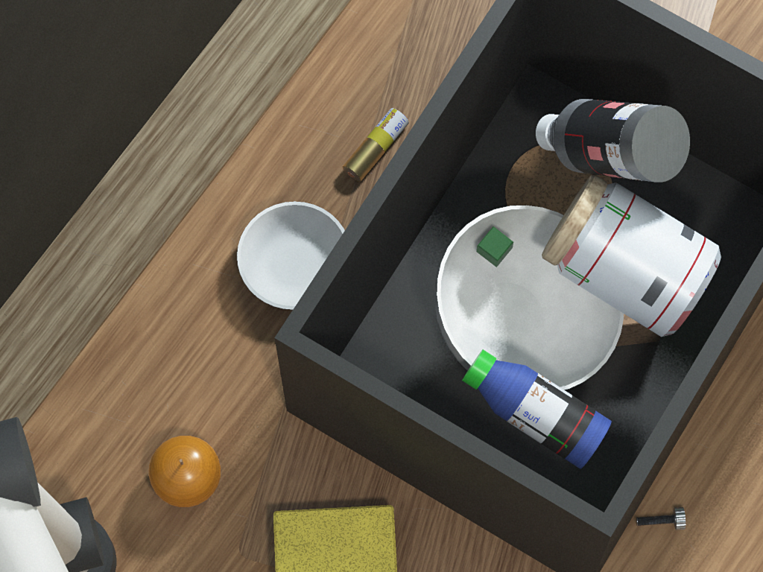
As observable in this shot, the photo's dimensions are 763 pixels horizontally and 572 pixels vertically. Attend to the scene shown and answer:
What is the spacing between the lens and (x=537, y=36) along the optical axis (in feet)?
6.89

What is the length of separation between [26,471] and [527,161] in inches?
30.74

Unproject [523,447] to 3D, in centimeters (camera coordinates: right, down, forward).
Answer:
(12.1, 13.8, 205.6)

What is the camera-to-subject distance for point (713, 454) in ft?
6.75

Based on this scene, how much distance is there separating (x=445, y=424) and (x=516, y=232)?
23.4 centimetres

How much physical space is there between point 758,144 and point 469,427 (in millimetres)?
344

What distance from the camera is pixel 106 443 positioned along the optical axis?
6.767 feet

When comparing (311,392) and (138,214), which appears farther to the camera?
(138,214)

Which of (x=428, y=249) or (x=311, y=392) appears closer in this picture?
(x=311, y=392)

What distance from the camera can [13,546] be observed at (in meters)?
1.47

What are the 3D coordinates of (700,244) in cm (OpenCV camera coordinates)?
(25.4, -3.3, 191.4)

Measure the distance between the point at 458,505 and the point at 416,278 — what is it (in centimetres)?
21.4

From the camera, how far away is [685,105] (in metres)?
2.05

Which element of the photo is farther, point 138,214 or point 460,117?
point 138,214

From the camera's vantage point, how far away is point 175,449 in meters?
2.01

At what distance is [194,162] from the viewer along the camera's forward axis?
2.83 meters

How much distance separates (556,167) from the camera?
2130 millimetres
